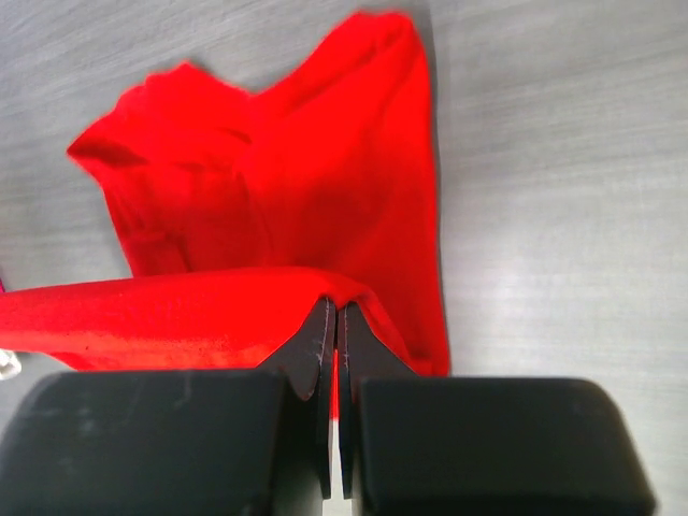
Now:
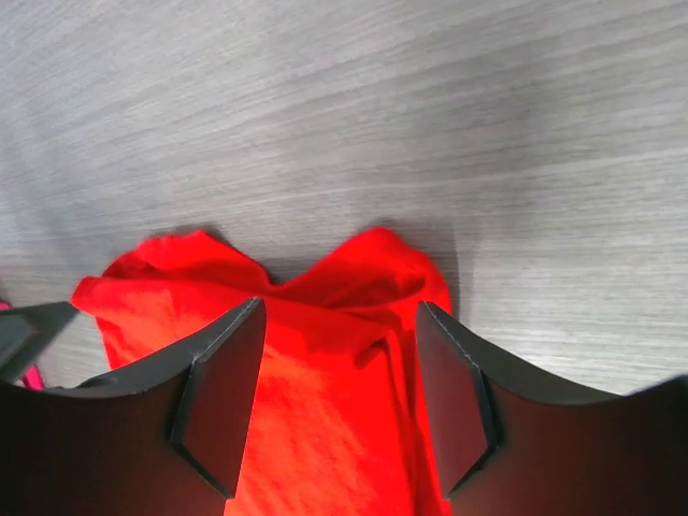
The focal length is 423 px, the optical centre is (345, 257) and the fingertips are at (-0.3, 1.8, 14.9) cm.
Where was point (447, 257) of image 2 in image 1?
[426, 34]
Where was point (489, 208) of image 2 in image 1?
out of view
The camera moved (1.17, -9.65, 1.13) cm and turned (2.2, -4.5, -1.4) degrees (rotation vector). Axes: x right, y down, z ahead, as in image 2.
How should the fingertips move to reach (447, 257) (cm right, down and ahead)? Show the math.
Same point in image 1: (426, 34)
Lens distortion: small
With the camera's turn undone = (426, 34) rotated by (-2.2, 4.5, 1.4) degrees = (464, 53)
Shift in y = 53 - 257 = -204 px
Pixels from centre = 53 - 257 = -204 px
Depth = (focal length * move down - pixels from centre * move ahead) / shift = (423 * (-9.65) - (-204) * 1.13) / (-204) = (-4081.95 - (-230.52)) / (-204) = -3851.43 / (-204) = 18.9 cm
Right of the camera = (x - centre x) * depth / focal length = (447 - 345) * 18.9 / 423 = 4.6 cm
Down from the camera = (y - centre y) * depth / focal length = (257 - 257) * 18.9 / 423 = 0.0 cm
Offset = (right, down, depth) - fingertips = (4.6, 0.0, 18.9) - (-0.3, 1.8, 14.9) = (4.9, -1.8, 4.0) cm
Between the fingers? no
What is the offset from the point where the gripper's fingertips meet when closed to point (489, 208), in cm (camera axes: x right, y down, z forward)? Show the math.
Same point in image 1: out of view, so can't triangulate
Estimated depth: about 17.0 cm
Right of the camera = (x - centre x) * depth / focal length = (489 - 345) * 17.0 / 423 = 5.8 cm
Down from the camera = (y - centre y) * depth / focal length = (208 - 257) * 17.0 / 423 = -2.0 cm
Offset = (right, down, depth) - fingertips = (5.8, -2.0, 17.0) - (-0.3, 1.8, 14.9) = (6.1, -3.8, 2.1) cm
Between the fingers? no
